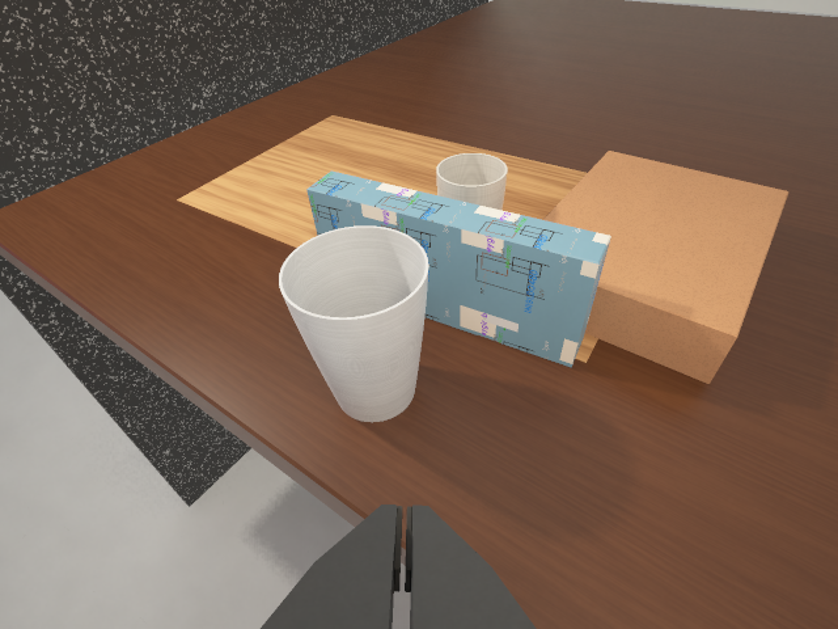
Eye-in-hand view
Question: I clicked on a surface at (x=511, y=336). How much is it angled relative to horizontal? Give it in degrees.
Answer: 90°

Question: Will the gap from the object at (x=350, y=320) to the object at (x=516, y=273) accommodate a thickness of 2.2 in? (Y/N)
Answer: N

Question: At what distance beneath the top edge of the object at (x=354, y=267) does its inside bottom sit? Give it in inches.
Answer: 3.5 in

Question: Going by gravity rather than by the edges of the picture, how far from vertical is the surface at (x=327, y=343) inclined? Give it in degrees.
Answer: 6°

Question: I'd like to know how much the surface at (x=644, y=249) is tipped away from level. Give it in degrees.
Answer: 0°

